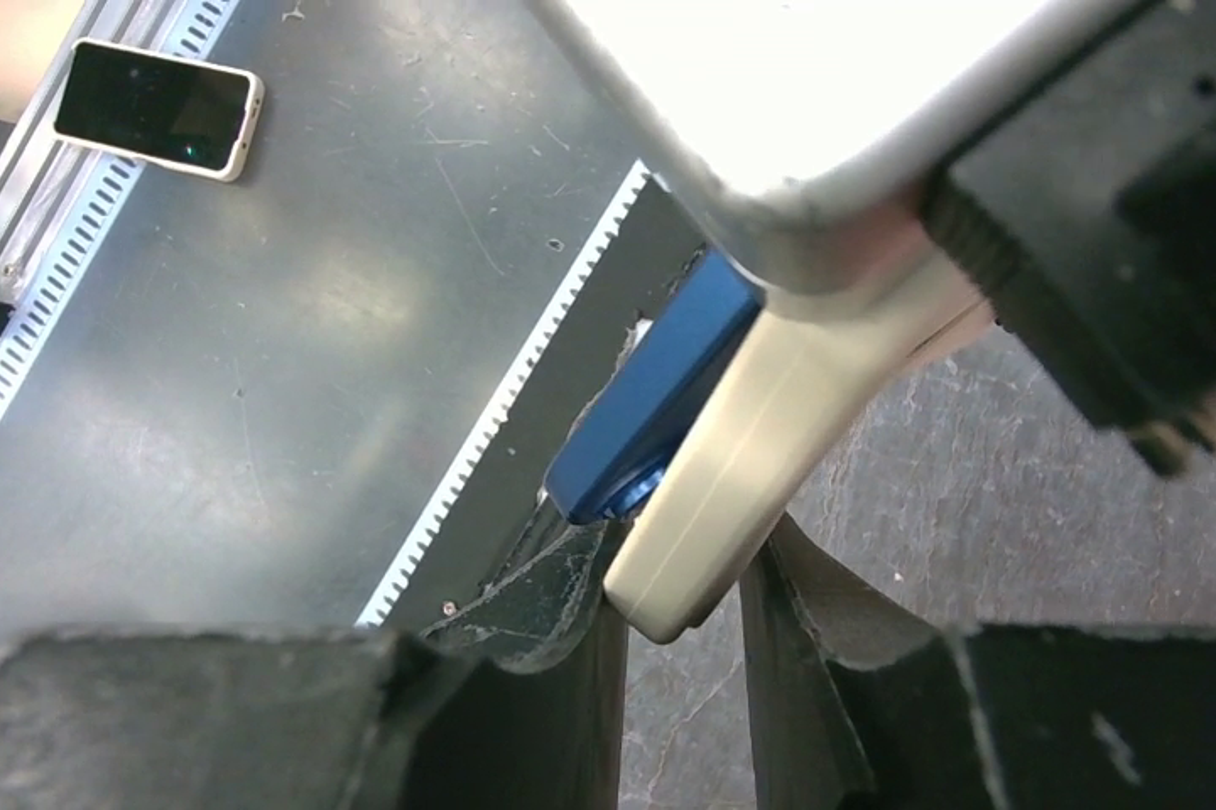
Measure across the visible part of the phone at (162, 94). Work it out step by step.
True span ~ 7.8 cm
Edges: (147, 159), (171, 57)
Span in pixels = sqrt((171 - 147)**2 + (159 - 57)**2) = 105 px
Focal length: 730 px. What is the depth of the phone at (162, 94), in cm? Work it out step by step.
Depth = focal length * true span / span in pixels = 730 * 7.8 / 105 = 54.2 cm
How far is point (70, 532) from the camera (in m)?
0.539
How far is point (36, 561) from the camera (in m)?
0.544
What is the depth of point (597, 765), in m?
0.098
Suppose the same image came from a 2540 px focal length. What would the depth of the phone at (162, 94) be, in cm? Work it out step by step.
Depth = focal length * true span / span in pixels = 2540 * 7.8 / 105 = 188.7 cm
